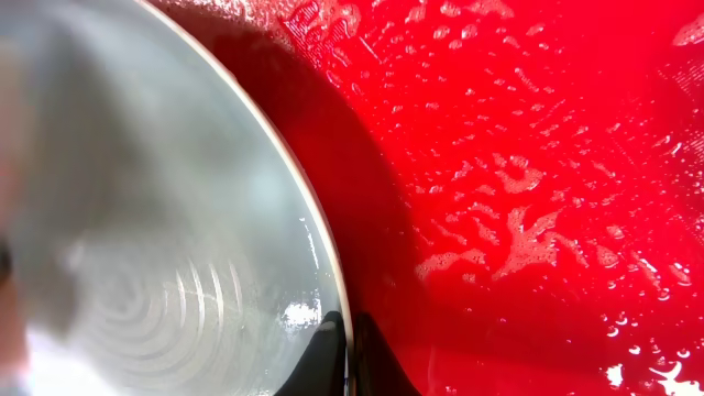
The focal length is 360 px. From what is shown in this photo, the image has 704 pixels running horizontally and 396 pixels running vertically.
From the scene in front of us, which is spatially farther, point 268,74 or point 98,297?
point 98,297

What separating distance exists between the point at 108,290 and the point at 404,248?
0.329 ft

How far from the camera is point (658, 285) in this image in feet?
0.252

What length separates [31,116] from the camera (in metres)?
0.111

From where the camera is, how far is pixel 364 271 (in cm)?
9.5

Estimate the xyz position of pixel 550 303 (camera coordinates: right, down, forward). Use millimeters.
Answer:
(48, 25, 84)

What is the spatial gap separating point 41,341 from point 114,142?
85mm

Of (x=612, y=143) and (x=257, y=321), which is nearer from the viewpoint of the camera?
(x=612, y=143)

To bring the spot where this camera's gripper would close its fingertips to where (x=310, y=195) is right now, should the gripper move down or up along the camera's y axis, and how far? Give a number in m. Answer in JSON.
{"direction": "up", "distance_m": 0.035}

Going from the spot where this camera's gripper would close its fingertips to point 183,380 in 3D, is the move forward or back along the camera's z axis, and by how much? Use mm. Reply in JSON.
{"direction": "forward", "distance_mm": 22}

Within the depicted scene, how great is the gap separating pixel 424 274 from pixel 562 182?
0.039 m

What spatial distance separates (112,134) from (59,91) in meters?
0.021

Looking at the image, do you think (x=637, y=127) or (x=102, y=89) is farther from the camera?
(x=102, y=89)

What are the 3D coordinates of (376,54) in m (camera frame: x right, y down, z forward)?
(0.006, -0.033, 0.083)

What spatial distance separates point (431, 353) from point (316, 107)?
7.2 cm

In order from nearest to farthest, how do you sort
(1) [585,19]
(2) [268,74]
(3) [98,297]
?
(1) [585,19]
(2) [268,74]
(3) [98,297]

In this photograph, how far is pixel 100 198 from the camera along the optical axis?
0.366ft

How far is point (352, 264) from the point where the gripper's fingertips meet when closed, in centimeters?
1.7

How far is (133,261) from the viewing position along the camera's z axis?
11.3 centimetres

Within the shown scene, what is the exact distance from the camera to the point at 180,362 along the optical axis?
0.378 feet

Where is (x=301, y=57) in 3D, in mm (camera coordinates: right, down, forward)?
(-11, -34, 87)

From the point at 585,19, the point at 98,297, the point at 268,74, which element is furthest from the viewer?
the point at 98,297

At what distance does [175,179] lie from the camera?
0.101m

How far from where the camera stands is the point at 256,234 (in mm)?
97

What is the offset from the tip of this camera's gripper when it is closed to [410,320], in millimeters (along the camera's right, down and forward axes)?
(17, -1, 1)

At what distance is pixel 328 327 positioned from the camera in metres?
0.081
